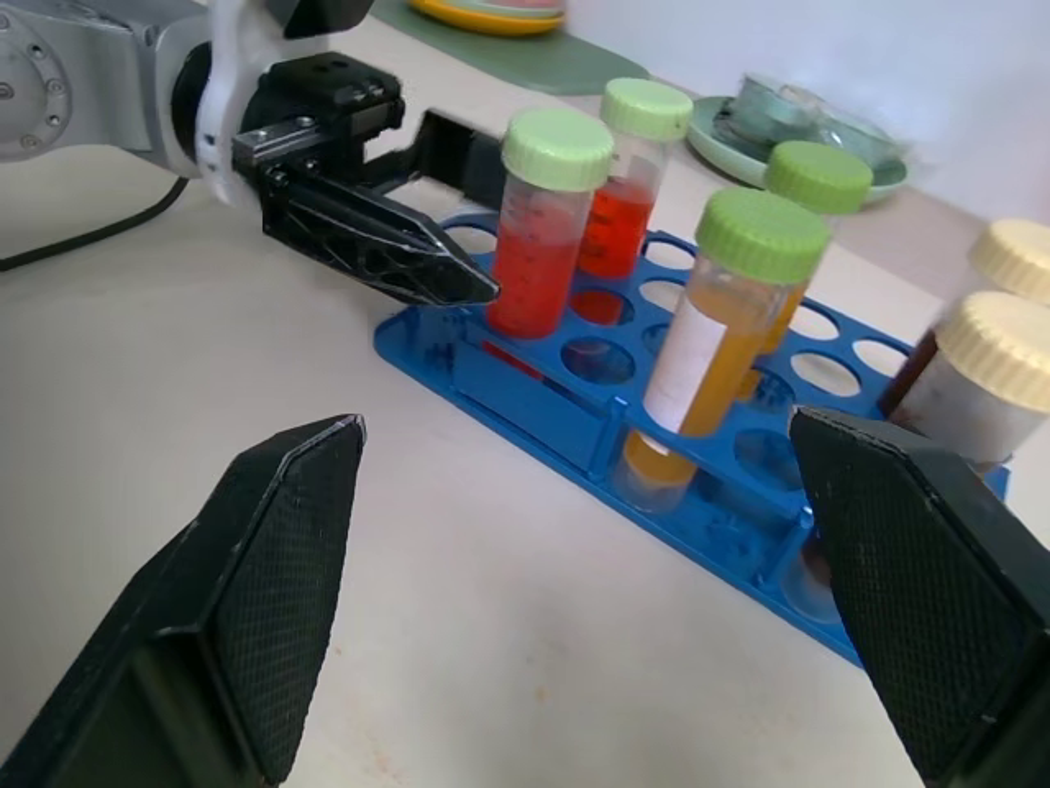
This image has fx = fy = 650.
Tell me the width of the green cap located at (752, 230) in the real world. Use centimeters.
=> 3.4 centimetres.
